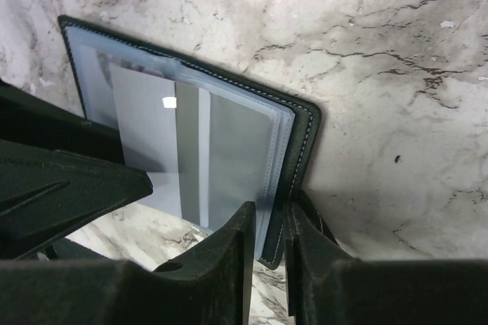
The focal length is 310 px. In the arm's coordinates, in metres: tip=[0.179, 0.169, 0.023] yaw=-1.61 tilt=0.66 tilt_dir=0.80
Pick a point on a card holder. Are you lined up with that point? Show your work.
Card holder: pixel (175, 67)
Where the gripper would land if lowered vertically: (277, 202)
Gap right in the picture ≈ -0.057 m
Gap up in the picture ≈ 0.062 m
Picture right, in the arm's axes = (cos(yaw), sin(yaw)) = (cos(-1.61), sin(-1.61)) = (-0.039, -0.999)
Picture up, in the arm's axes = (-sin(yaw), cos(yaw)) = (0.999, -0.039)
Move = gap right × picture right + gap up × picture up = -0.057 × (-0.039, -0.999) + 0.062 × (0.999, -0.039) = (0.064, 0.055) m
New position = tip + move = (0.179, 0.169) + (0.064, 0.055) = (0.243, 0.224) m
Length of the move = √(0.064² + 0.055²) = 0.084 m
Lined up (within 0.02 m)? 0.084 ≥ 0.02, so no
